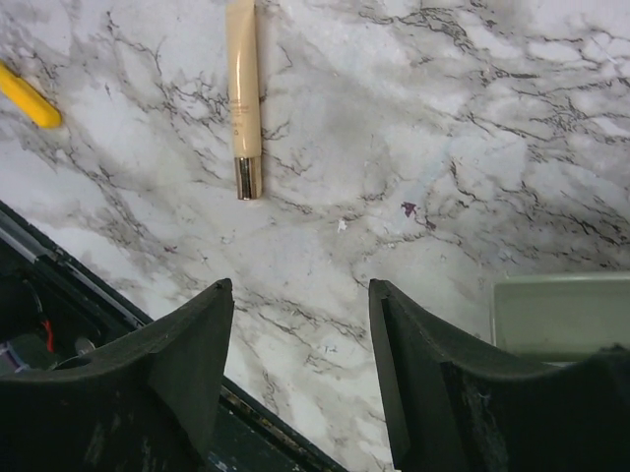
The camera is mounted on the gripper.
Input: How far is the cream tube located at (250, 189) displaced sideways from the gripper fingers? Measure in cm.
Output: Left: 3.9 cm
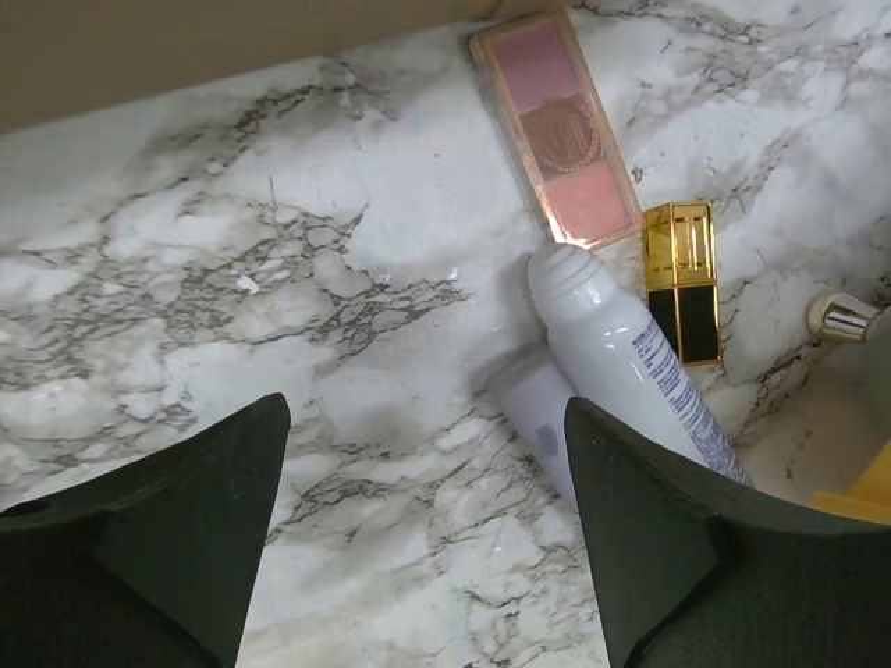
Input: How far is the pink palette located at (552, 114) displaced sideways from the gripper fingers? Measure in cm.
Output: Right: 5.2 cm
